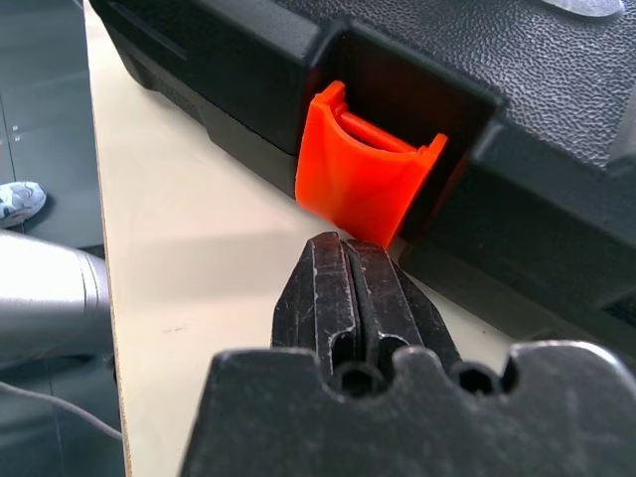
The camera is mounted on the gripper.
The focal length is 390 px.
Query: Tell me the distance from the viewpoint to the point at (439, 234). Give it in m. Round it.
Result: Depth: 0.08 meters.
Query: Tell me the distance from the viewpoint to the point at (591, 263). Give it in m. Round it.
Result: Depth: 0.07 meters.
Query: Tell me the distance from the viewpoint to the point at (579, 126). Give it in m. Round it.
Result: Depth: 0.07 meters.
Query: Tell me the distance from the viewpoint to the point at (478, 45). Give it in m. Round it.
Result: Depth: 0.08 meters.
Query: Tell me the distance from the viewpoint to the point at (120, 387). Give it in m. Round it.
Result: Depth: 0.09 meters.
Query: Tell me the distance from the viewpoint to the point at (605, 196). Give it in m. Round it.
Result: Depth: 0.06 meters.
